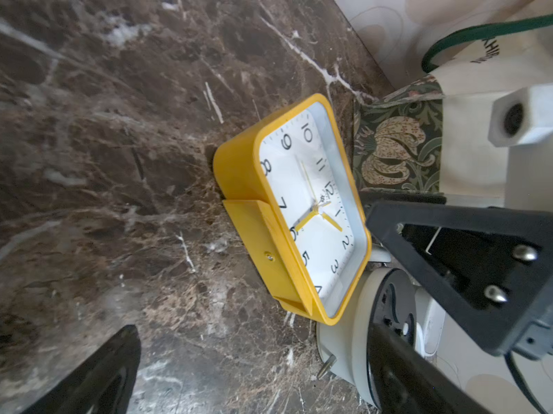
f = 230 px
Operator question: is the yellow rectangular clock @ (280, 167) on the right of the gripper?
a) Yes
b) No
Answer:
a)
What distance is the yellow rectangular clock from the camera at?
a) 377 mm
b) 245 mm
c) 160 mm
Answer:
c)
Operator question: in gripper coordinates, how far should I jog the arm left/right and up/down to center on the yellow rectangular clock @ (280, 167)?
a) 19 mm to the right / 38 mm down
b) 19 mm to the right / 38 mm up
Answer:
b)
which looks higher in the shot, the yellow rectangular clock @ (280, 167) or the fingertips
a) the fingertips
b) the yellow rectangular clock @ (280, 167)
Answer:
b)
